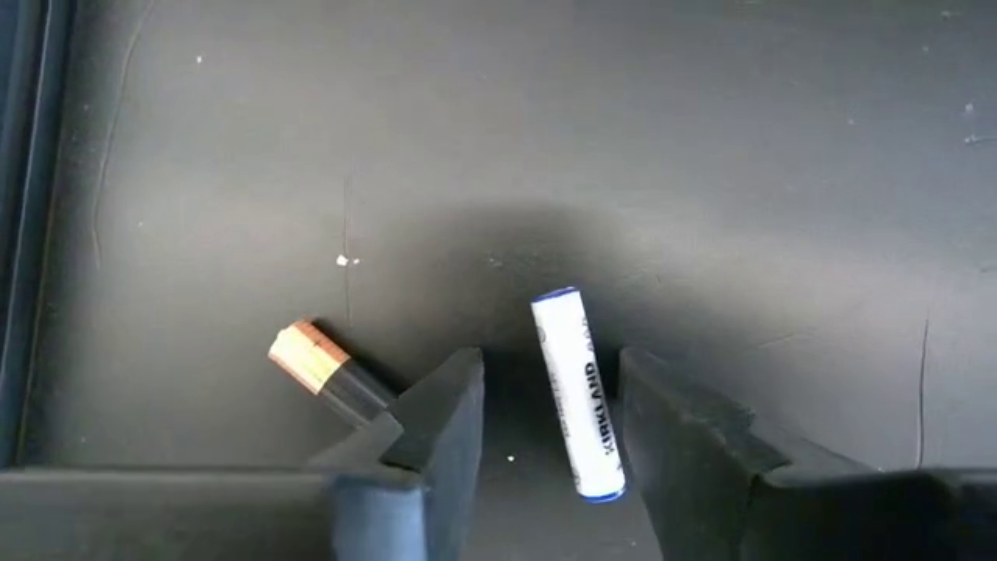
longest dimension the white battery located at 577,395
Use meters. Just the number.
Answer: 0.046
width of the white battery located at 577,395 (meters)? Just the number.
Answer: 0.011
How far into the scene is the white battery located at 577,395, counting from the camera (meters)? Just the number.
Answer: 0.106
